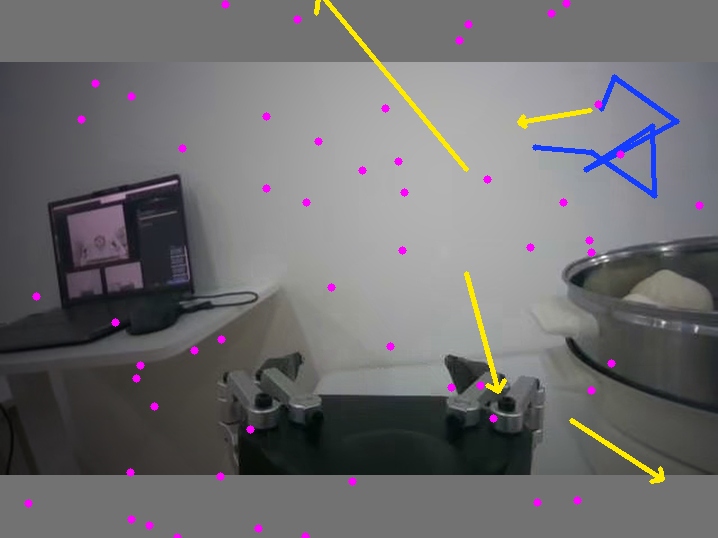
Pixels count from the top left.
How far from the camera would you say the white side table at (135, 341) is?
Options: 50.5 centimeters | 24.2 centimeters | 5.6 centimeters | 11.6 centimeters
50.5 centimeters
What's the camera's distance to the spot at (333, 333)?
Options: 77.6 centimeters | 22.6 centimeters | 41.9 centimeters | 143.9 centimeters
77.6 centimeters
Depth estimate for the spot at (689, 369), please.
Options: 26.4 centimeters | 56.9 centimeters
26.4 centimeters
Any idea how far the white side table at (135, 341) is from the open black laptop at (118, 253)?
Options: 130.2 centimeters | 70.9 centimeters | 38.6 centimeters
38.6 centimeters
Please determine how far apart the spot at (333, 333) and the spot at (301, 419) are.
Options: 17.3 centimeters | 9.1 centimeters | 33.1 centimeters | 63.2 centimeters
63.2 centimeters
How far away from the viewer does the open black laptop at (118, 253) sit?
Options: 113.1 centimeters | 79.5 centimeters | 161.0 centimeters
79.5 centimeters
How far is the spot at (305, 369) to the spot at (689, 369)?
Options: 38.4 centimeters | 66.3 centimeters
66.3 centimeters
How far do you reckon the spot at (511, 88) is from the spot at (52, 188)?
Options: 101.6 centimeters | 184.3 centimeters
101.6 centimeters
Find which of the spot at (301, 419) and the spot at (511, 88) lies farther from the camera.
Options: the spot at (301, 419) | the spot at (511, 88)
the spot at (511, 88)
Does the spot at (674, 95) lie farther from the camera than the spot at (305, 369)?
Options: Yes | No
No
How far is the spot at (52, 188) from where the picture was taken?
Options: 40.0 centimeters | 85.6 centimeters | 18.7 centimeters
85.6 centimeters
